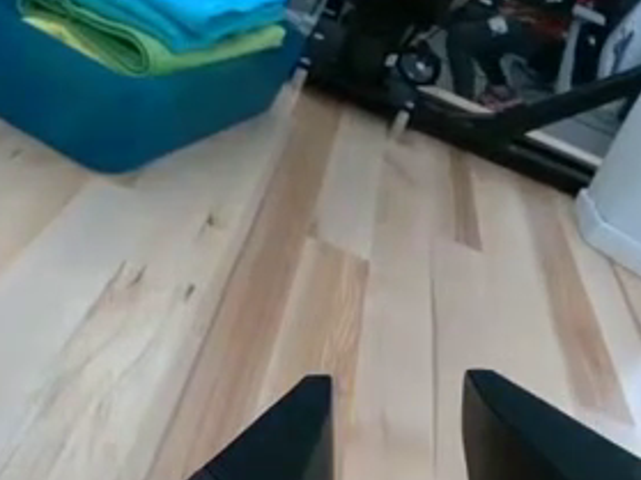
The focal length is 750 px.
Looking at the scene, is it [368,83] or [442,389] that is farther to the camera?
[368,83]

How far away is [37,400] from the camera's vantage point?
0.29 meters

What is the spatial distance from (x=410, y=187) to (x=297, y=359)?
0.28m

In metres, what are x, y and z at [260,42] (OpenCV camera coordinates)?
(-0.043, -0.142, 0.545)

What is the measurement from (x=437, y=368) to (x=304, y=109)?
1.105 feet

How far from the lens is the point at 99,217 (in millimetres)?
413

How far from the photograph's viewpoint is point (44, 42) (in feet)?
1.40

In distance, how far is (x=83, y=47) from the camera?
454mm

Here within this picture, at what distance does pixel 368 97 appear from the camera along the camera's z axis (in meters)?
0.74

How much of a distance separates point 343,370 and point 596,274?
1.067ft

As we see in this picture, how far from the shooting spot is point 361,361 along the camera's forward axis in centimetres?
39.1

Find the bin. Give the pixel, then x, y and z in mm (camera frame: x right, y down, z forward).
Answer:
(21, 67), at (-175, -101, 441)

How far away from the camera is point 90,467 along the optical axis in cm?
27.2

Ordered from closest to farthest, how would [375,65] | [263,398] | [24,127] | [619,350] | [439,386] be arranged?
[263,398] < [439,386] < [24,127] < [619,350] < [375,65]

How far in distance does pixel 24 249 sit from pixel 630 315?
44.0 cm

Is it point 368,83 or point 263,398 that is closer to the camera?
point 263,398

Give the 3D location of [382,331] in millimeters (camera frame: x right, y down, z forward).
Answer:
(35, 53, 422)

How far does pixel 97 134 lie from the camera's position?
0.45 m
